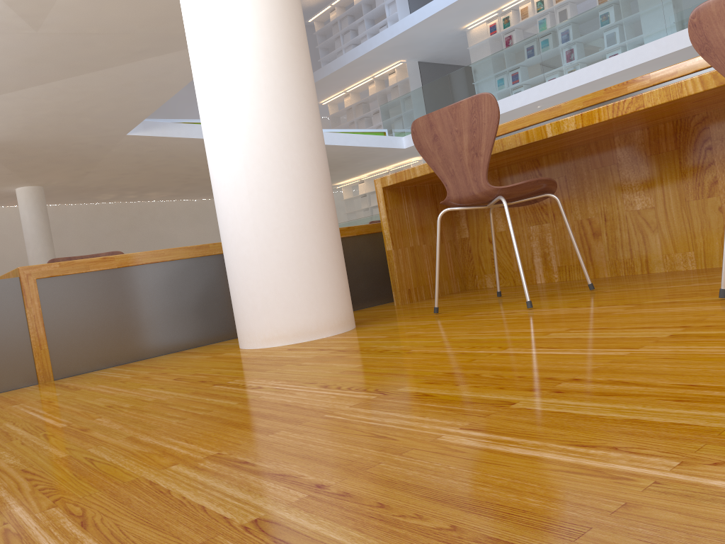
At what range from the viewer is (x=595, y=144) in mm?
2549

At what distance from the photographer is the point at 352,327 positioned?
88.1 inches

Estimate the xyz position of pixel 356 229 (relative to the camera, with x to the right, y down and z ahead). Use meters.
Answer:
(-0.03, -0.21, 3.10)

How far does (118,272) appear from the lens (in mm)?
2380

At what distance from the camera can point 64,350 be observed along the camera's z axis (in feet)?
7.34

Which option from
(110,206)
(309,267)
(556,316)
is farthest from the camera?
(110,206)

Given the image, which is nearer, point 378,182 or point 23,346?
point 23,346

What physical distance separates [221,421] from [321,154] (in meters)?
1.30

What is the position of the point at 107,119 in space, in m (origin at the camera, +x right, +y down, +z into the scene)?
(-3.29, -1.96, 8.08)

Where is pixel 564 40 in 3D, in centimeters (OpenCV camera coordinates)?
(290, -333, 901)

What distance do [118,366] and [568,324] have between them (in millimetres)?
1616

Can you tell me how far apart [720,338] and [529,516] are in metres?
0.74

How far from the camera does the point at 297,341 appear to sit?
2.09 meters

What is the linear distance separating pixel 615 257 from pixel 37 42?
5.28 m

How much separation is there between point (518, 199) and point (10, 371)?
187 centimetres

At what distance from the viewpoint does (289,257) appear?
2.09m

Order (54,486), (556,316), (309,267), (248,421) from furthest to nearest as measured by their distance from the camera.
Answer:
(309,267)
(556,316)
(248,421)
(54,486)

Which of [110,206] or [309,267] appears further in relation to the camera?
[110,206]

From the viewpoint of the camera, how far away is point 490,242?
3.04 meters

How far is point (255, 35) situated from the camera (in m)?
2.08

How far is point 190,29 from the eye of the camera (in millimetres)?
2156

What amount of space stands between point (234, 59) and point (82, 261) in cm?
92

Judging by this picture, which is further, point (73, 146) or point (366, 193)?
point (366, 193)
